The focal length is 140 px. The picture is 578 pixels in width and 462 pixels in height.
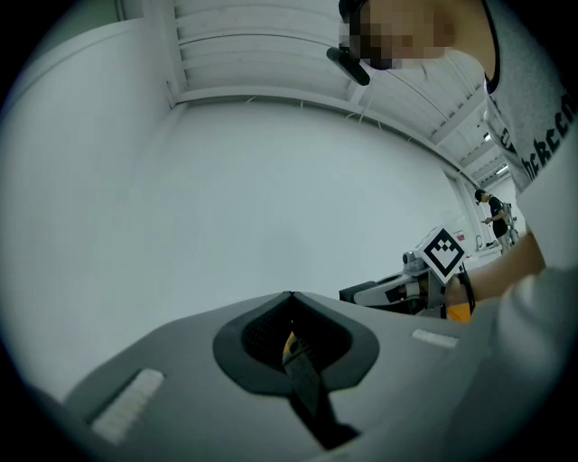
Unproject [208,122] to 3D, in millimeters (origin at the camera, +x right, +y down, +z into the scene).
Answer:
(-702, -938, 893)

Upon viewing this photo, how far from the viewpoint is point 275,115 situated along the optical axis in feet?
3.42

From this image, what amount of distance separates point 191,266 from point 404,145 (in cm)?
253.8

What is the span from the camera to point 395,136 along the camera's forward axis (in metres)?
1.36

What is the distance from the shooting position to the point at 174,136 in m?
0.79

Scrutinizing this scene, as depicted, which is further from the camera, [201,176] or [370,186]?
[370,186]

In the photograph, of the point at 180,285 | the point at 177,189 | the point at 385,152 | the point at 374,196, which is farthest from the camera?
the point at 385,152

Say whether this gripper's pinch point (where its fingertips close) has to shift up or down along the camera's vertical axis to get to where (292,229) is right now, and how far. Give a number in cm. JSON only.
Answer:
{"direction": "up", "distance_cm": 5.7}

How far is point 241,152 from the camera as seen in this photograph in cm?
84.6

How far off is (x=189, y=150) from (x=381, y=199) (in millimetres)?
1509

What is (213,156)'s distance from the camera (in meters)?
0.80

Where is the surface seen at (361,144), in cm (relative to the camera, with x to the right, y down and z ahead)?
(71.4, -84.6, 112.6)

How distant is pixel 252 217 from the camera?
72.3 centimetres

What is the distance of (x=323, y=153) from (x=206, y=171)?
86.4cm

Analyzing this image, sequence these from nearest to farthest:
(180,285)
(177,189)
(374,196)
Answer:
(180,285) < (177,189) < (374,196)

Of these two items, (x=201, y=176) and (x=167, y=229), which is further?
(x=201, y=176)

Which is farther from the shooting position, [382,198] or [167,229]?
[382,198]

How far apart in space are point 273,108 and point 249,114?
0.26 meters

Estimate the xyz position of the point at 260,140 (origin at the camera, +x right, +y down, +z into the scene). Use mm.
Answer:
(-217, -683, 913)

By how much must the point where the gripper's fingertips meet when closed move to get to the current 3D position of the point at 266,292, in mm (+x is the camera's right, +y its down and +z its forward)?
(-116, 247, 506)

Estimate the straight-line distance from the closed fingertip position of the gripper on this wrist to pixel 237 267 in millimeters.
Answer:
593

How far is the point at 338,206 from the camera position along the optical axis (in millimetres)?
852

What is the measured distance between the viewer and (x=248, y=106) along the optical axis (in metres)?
1.04

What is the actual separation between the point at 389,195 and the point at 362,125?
959mm

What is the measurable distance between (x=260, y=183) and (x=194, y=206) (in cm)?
40.6

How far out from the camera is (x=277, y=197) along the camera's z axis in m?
0.79

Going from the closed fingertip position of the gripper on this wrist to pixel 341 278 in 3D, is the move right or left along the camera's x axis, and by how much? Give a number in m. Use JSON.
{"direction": "right", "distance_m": 0.283}
